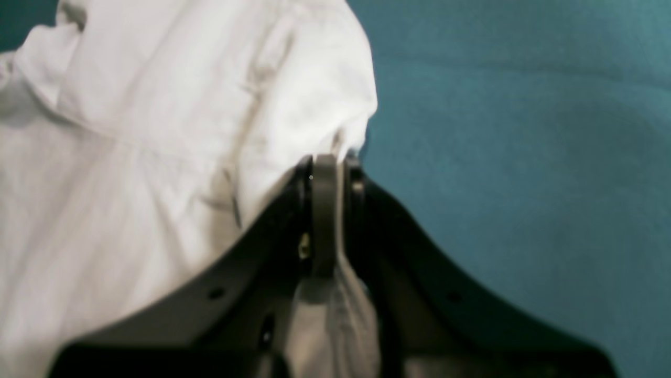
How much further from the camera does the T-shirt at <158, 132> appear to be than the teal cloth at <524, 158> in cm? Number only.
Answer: 2.2
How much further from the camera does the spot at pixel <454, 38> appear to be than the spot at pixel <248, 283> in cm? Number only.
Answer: 9.8
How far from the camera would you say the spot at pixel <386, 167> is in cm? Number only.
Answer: 13.8
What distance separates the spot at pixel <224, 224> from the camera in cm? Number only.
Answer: 13.5
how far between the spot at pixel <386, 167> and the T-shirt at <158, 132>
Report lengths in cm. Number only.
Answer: 12.4
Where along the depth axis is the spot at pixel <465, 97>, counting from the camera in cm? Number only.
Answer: 14.6
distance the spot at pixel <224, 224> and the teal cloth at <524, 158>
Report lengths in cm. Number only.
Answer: 14.4
